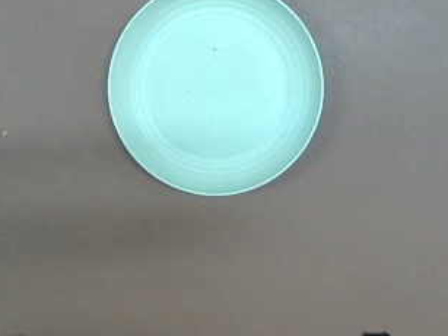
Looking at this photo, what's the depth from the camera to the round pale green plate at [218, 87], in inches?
23.9 inches

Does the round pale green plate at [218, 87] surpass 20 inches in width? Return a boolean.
false

